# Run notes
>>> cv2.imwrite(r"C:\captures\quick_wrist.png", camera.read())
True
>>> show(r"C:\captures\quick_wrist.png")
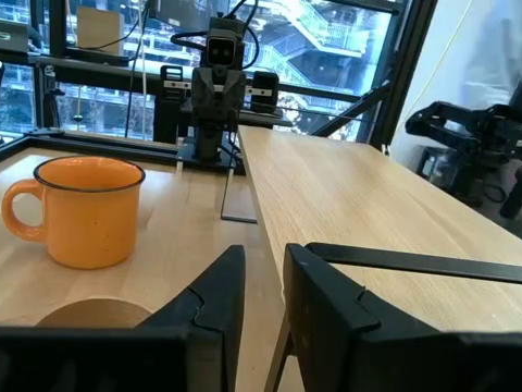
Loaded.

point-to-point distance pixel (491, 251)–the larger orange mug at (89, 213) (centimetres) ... 33.6
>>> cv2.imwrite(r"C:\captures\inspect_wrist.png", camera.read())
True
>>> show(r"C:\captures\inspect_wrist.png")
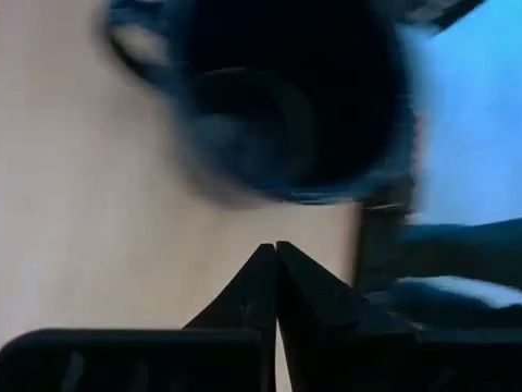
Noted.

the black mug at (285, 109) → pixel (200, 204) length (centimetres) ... 13.0
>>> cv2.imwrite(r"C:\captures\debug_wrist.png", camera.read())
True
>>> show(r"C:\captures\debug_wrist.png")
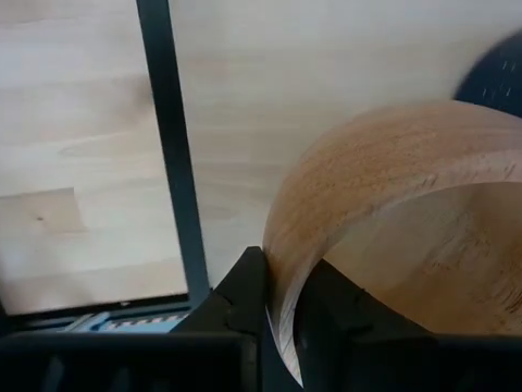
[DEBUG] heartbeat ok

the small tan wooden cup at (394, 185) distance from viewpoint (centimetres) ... 7.4
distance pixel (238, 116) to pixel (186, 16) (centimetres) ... 5.2
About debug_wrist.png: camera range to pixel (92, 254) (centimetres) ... 35.6
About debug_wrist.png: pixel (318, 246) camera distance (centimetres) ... 7.7
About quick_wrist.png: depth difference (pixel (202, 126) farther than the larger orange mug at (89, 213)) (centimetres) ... 38.7
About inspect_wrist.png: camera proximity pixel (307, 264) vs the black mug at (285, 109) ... pixel (307, 264)
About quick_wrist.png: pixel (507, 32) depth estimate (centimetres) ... 198.4
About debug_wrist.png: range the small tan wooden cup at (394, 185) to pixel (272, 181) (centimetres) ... 12.8
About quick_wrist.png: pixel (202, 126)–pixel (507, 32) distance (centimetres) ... 204.8
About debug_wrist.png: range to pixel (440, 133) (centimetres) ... 8.4
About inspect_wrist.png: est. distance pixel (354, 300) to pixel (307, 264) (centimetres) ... 2.1
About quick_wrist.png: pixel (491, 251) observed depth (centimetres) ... 24.0
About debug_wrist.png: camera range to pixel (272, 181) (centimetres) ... 20.0
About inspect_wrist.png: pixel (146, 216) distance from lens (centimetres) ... 33.1
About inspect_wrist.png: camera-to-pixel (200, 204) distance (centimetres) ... 35.1
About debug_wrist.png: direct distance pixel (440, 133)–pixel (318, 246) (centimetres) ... 3.9
